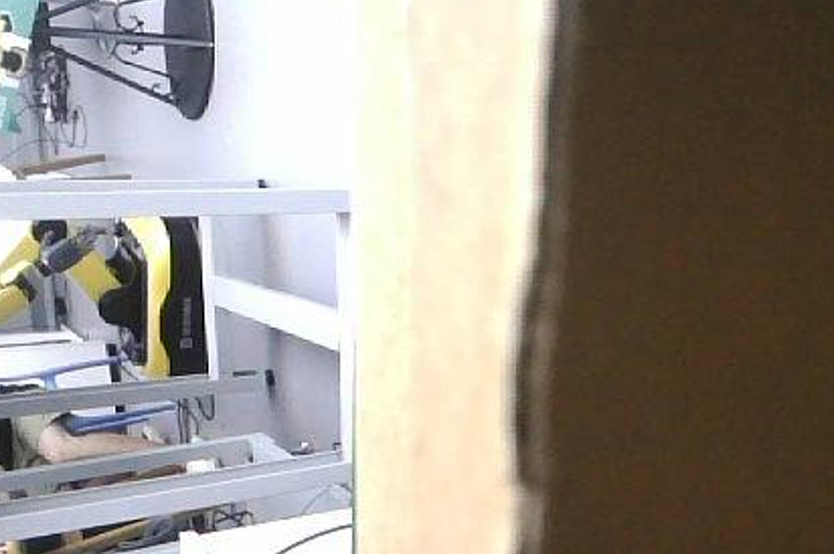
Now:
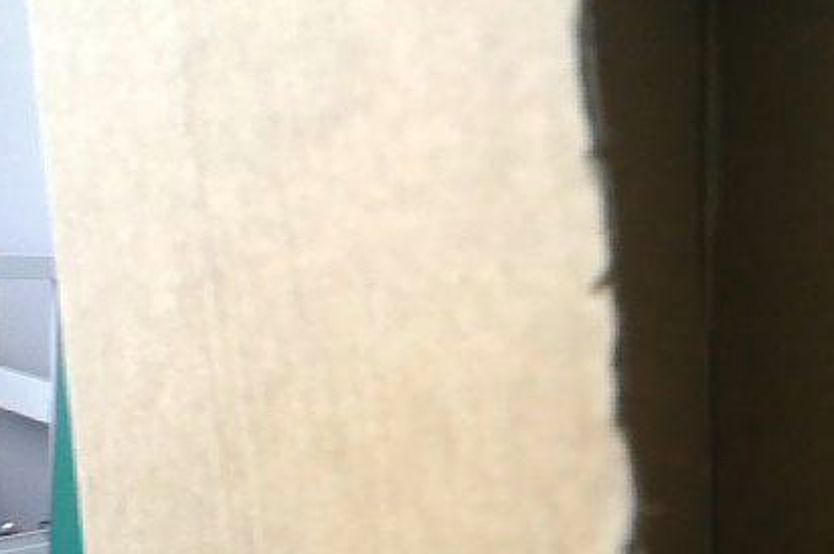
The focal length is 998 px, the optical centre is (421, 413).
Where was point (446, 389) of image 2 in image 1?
moved
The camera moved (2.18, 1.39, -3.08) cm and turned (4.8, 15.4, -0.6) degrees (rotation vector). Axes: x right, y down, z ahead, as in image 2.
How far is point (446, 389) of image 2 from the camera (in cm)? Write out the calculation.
Match in image 1: it moved, so can't triangulate
Depth ≈ 9.3 cm
